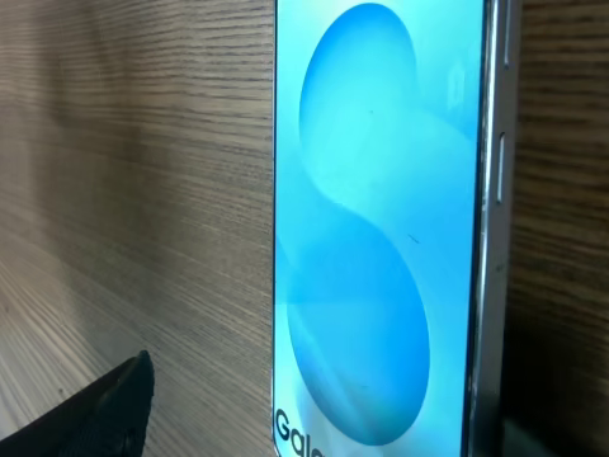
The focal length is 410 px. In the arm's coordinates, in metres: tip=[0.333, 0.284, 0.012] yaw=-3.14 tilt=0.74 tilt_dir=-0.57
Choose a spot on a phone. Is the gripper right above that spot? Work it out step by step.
Phone: pixel (396, 67)
Going straight down, the gripper lands at: (353, 349)
Offset right in the picture ≈ 0.025 m
Offset up in the picture ≈ 0.065 m
Picture right, in the arm's axes = (cos(yaw), sin(yaw)) = (cos(-3.14), sin(-3.14)) = (-1.000, -0.002)
Picture up, in the arm's axes = (-sin(yaw), cos(yaw)) = (0.002, -1.000)
Move = offset right * picture right + offset up * picture up = 0.025 * (-1.000, -0.002) + 0.065 * (0.002, -1.000) = (-0.025, -0.065) m
New position = tip + move = (0.333, 0.284) + (-0.025, -0.065) = (0.308, 0.219) m
Length of the move = sqrt((-0.025)^2 + (-0.065)^2) = 0.070 m
Lined up (within 0.02 m)? 0.070 >= 0.02, so no
